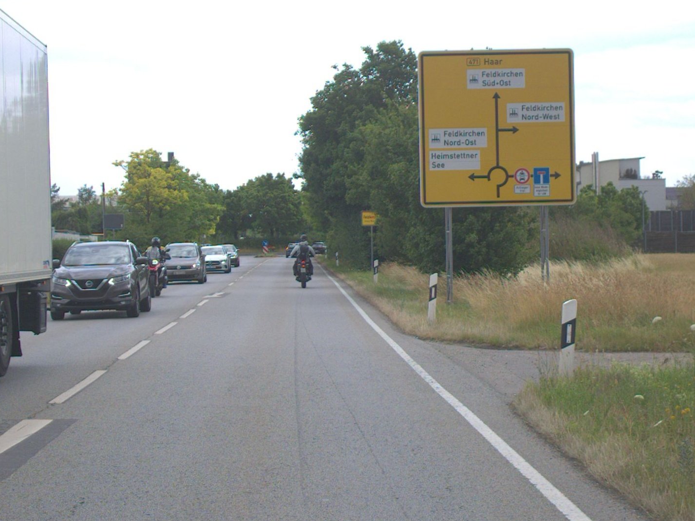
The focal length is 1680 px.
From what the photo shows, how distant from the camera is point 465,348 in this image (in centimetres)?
2399

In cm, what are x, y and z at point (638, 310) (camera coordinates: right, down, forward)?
(458, 78, 2653)

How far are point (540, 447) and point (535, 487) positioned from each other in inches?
72.8

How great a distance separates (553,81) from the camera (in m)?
37.8

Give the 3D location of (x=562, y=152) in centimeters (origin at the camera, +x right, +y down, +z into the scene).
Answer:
(483, -241, 3786)

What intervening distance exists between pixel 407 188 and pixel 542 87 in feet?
36.0

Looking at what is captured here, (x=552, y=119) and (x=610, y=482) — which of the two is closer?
(x=610, y=482)

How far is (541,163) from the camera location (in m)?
37.8

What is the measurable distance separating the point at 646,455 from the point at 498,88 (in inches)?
1079

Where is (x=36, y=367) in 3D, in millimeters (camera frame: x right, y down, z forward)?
(-3714, 1273, 19958)

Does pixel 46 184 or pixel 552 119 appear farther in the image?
pixel 552 119

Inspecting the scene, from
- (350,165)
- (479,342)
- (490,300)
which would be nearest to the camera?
(479,342)

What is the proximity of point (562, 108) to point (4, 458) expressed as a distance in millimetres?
27582

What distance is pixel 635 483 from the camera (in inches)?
399

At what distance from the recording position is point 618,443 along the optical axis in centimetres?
1150

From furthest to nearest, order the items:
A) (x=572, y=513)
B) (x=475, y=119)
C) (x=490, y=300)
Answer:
(x=475, y=119)
(x=490, y=300)
(x=572, y=513)

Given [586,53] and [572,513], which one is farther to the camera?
[586,53]

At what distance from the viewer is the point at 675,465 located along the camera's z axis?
397 inches

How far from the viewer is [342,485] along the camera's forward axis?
10321mm

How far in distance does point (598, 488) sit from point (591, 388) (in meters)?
4.02

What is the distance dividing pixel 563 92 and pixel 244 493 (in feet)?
94.8

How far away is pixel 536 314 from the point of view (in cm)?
2717

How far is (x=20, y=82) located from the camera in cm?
1801
